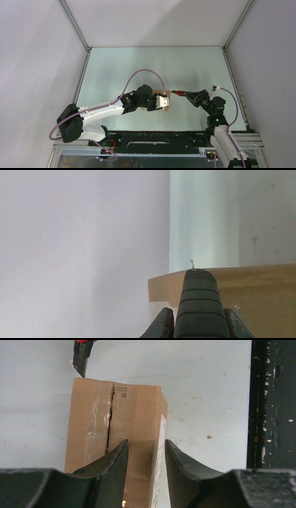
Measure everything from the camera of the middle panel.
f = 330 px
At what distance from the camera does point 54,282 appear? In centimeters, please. 88.3 cm
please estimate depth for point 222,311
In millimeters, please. 120 mm
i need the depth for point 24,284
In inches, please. 34.3 in
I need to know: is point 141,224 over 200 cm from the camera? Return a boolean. false
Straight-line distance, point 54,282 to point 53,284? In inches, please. 0.3 in
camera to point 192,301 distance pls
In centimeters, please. 12.2 cm
